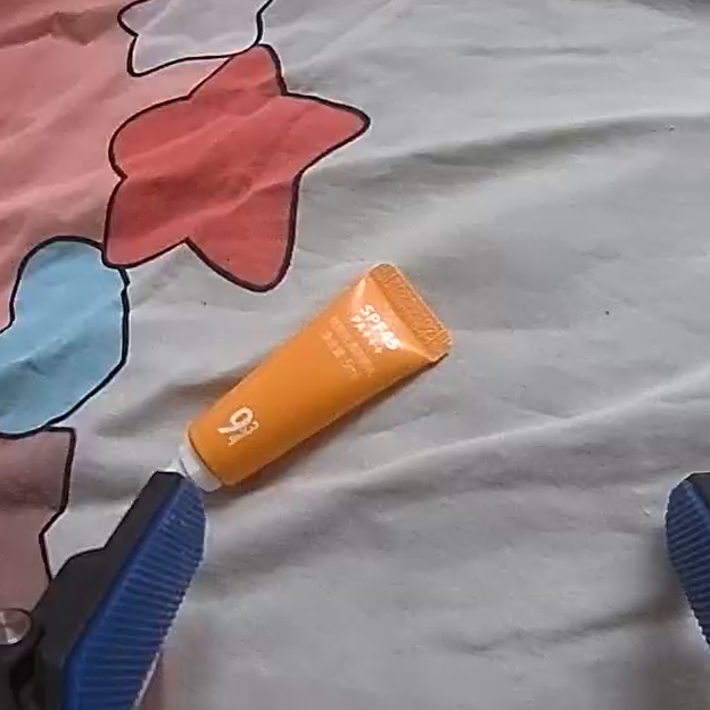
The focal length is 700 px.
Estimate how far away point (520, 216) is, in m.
0.152
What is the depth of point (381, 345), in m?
0.142
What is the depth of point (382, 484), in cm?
13.5
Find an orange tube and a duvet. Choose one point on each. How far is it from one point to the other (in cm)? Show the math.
Orange tube: at (316, 381), depth ≈ 13.9 cm
Duvet: at (659, 231), depth ≈ 14.2 cm
Difference across the image ≈ 7.8 cm
Depth difference = 14.2 - 13.9 = 0.3 cm
Distance = sqrt(difference across the image^2 + depth difference^2) = sqrt(7.8^2 + 0.3^2) = 7.8 cm
